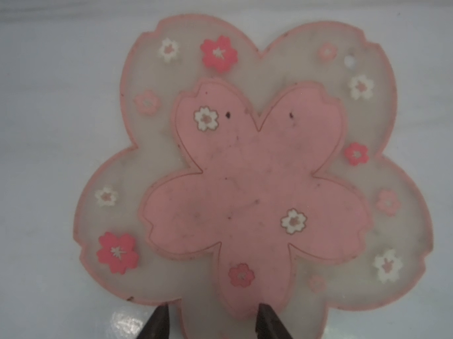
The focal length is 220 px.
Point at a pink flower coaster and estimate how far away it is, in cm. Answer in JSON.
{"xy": [260, 201], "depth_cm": 9.7}
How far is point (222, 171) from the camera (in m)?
0.097
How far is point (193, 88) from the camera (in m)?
0.097
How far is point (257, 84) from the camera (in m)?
0.097
